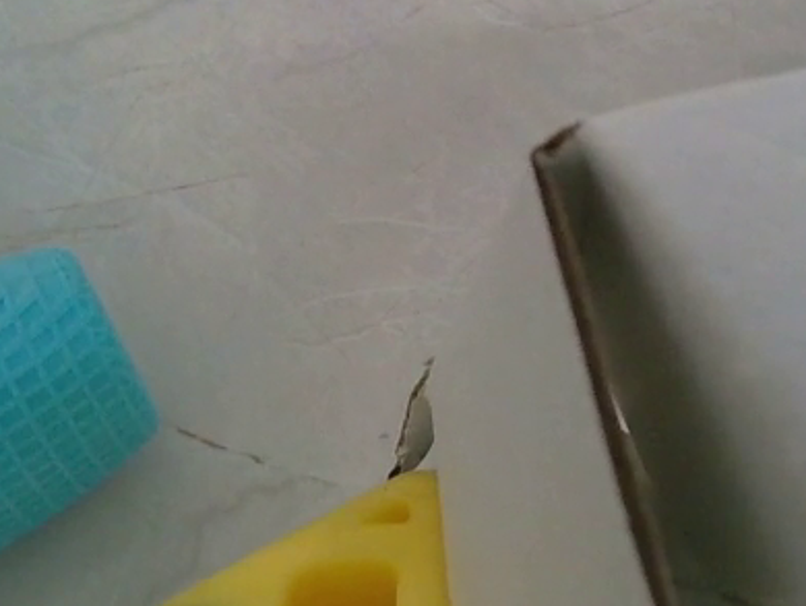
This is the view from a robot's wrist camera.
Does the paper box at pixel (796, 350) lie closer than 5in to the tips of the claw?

Yes.

